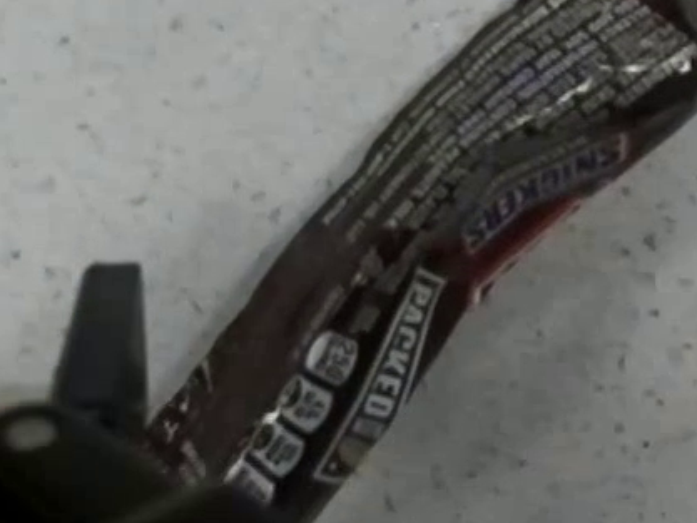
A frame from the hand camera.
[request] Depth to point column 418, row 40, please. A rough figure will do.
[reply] I'd estimate 0.21 m.
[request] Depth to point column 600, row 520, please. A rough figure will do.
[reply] I'd estimate 0.24 m.
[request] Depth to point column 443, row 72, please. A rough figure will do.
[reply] I'd estimate 0.20 m.
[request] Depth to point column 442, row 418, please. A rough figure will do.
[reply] I'd estimate 0.23 m.
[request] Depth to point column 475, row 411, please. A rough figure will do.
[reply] I'd estimate 0.23 m.
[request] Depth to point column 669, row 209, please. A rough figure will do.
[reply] I'd estimate 0.22 m.
